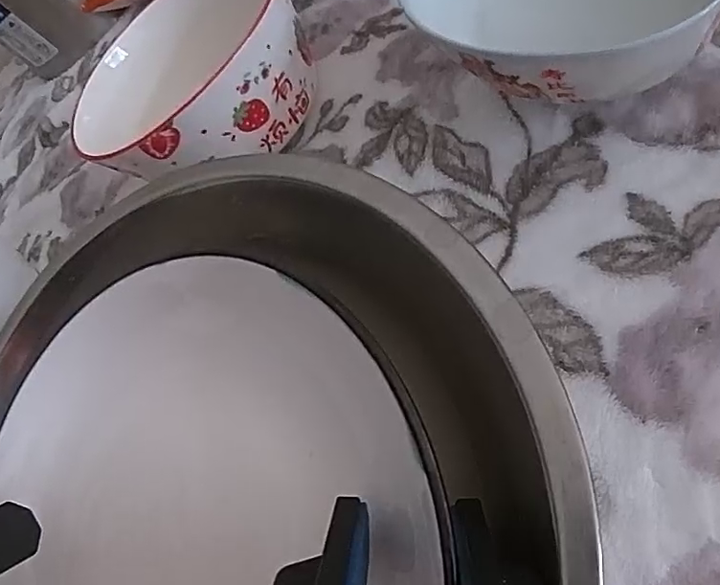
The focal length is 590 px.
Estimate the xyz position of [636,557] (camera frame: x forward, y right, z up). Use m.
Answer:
(0.129, 0.072, -0.068)

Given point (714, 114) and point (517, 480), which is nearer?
point (517, 480)

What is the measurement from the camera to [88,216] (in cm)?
31.1

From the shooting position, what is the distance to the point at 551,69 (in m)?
0.145

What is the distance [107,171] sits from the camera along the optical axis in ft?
1.040

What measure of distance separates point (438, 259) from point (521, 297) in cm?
6.1

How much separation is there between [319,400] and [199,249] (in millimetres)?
65

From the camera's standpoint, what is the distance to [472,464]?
109mm

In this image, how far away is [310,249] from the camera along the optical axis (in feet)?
0.493

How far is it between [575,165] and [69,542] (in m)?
0.215

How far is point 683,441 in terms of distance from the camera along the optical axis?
0.444ft

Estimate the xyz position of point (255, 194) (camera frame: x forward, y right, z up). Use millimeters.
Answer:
(163, -30, 28)

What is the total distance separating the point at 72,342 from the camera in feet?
0.604

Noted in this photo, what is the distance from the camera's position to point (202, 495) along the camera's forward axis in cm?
15.6

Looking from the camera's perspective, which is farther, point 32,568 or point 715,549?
point 32,568

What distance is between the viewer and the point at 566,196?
180 millimetres

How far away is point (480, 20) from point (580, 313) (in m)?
0.112

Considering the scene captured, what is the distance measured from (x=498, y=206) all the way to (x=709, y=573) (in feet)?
0.426

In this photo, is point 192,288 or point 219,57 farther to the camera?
point 219,57

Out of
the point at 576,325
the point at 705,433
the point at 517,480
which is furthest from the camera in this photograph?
the point at 576,325

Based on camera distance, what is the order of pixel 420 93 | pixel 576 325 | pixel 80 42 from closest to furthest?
1. pixel 576 325
2. pixel 420 93
3. pixel 80 42

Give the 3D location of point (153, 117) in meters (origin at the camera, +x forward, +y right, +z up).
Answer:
(0.278, -0.105, 0.091)

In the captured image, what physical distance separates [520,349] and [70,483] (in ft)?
0.525
